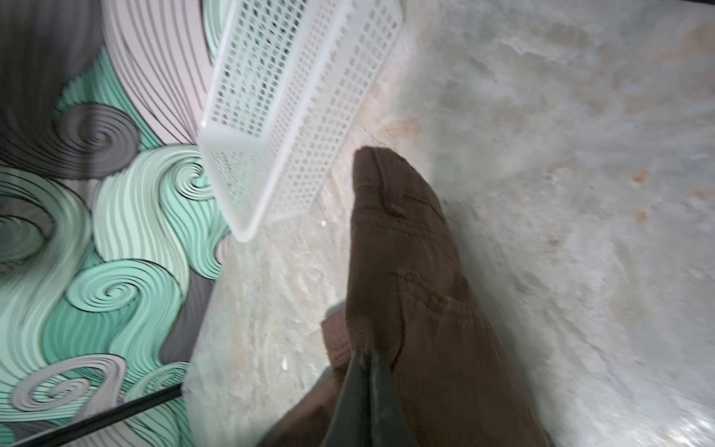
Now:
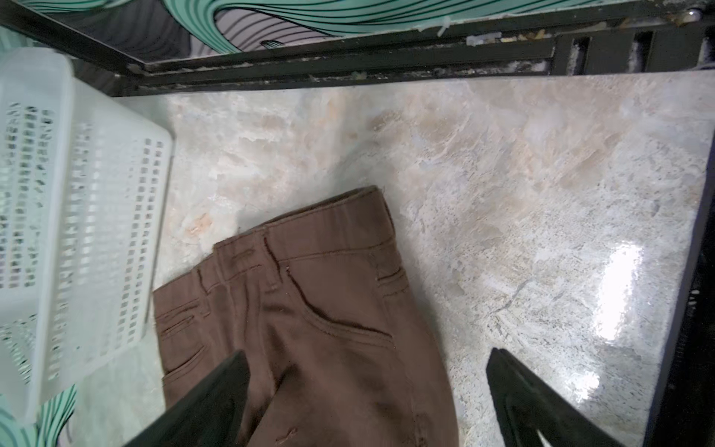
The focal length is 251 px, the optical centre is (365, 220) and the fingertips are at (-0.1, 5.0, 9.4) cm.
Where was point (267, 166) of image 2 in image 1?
[531, 91]
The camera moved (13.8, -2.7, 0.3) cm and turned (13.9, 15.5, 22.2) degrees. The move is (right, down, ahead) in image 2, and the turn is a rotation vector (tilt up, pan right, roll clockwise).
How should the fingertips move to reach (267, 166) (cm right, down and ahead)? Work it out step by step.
Same point in image 1: (531, 91)
Lens distortion: small
Without the rotation = (531, 91) rotated by (-13.9, -15.5, -22.2) degrees = (400, 138)
Shift in x = 400 - 267 = 133 px
Pixels from centre = 400 - 365 = 35 px
Depth = (focal length * move right - pixels from centre * move ahead) / shift = (251 * 13.8 - 35 * 0.3) / 133 = (3463.8 - 10.5) / 133 = 3453.3 / 133 = 26.0 cm
Right of the camera ~ -10.2 cm
Down from the camera ~ -5.2 cm
From the fingertips = (right, down, depth) - fingertips = (-10.2, -5.2, 26.0) - (-0.1, 5.0, 9.4) = (-10.1, -10.2, 16.6) cm
Would the fingertips close on that exact spot? no
